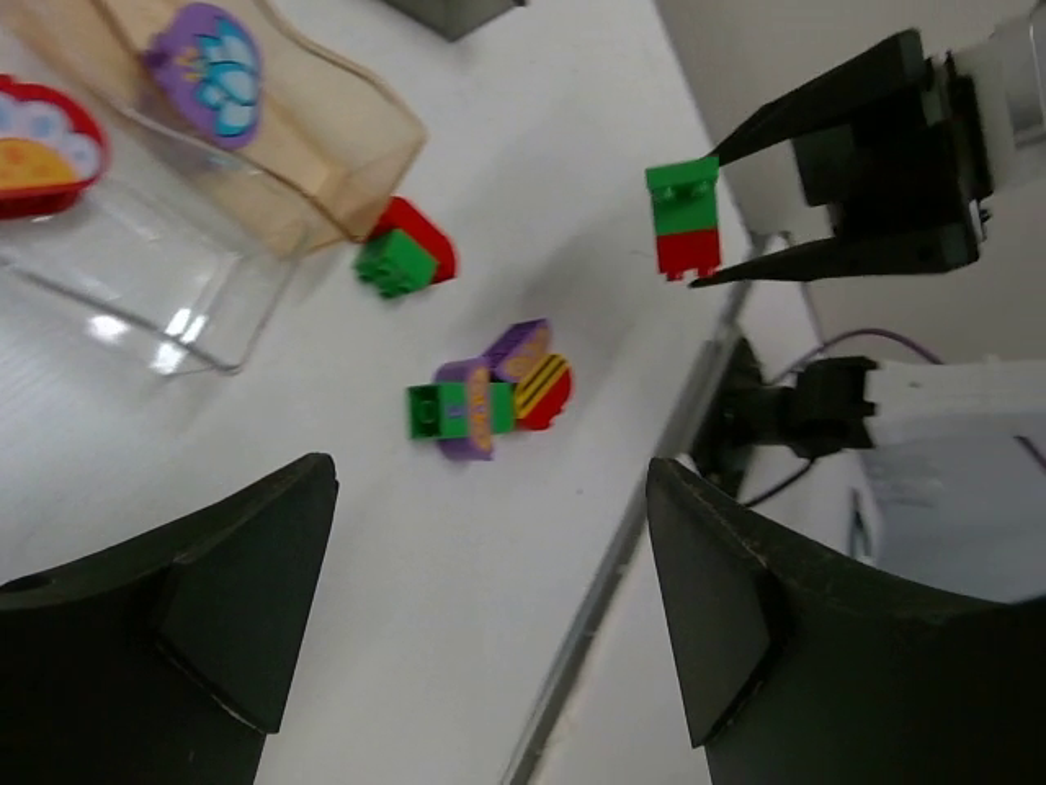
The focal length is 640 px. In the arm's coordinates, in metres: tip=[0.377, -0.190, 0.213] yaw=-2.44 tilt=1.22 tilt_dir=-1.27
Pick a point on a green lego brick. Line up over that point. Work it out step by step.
Green lego brick: pixel (394, 262)
Where the gripper would land: (176, 482)
Gap right in the picture ≈ 0.091 m
Gap up in the picture ≈ 0.120 m
Picture right, in the arm's axes = (cos(yaw), sin(yaw)) = (cos(-2.44), sin(-2.44)) = (-0.764, -0.645)
Picture up, in the arm's axes = (-sin(yaw), cos(yaw)) = (0.645, -0.764)
Move = gap right × picture right + gap up × picture up = 0.091 × (-0.764, -0.645) + 0.120 × (0.645, -0.764) = (0.008, -0.150) m
Goal = tip + move = (0.377, -0.190) + (0.008, -0.150) = (0.385, -0.340) m
Distance to move = √(0.008² + (-0.150)²) = 0.150 m
Already lined up (within 0.02 m)? 0.150 ≥ 0.02, so no
